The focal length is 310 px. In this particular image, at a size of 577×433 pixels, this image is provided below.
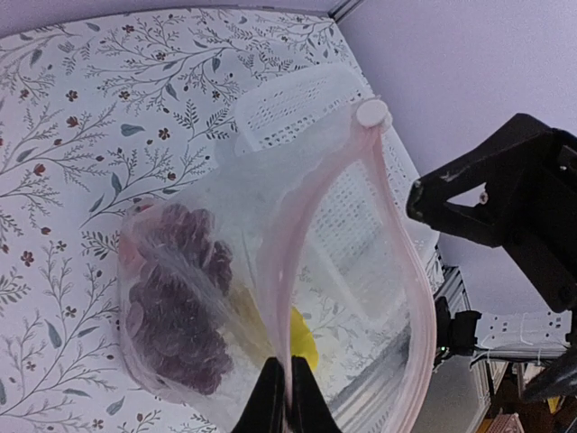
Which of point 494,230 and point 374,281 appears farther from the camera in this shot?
point 374,281

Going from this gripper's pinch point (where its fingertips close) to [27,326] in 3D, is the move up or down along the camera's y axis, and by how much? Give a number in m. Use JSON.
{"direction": "down", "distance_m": 0.075}

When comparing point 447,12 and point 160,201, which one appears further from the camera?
point 447,12

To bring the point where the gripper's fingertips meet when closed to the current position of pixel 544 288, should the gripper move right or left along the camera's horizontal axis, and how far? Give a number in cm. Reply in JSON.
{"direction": "right", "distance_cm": 12.2}

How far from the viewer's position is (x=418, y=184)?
0.332 feet

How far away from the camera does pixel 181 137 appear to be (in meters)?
0.39

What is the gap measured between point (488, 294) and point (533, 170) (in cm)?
75.9

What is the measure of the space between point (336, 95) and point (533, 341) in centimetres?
53.9

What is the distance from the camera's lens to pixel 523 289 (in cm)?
60.0

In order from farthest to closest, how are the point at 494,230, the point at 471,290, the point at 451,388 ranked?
the point at 471,290 > the point at 451,388 > the point at 494,230

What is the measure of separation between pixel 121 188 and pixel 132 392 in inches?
9.81

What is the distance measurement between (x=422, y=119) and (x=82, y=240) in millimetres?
707

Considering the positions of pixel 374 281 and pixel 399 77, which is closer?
pixel 374 281

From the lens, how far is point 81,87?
0.33m

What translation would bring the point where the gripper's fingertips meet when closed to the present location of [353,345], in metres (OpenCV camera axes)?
(0.115, 0.173, 0.385)

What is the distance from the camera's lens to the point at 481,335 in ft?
1.49

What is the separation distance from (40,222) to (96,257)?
8.1cm

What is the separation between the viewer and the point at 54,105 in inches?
11.89

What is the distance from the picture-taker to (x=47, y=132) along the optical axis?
0.965 feet

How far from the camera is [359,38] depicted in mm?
682

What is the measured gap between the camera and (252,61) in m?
0.49

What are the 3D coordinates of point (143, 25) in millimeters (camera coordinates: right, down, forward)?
(-224, -295, 388)

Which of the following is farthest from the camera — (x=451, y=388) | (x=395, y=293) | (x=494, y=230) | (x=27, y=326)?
(x=451, y=388)

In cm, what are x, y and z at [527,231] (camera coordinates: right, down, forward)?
(11.9, 0.9, 11.9)

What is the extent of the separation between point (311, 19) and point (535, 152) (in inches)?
25.83

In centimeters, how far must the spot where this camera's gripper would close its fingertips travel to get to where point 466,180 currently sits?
9.2

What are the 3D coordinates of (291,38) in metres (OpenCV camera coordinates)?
(0.012, -0.353, 0.556)
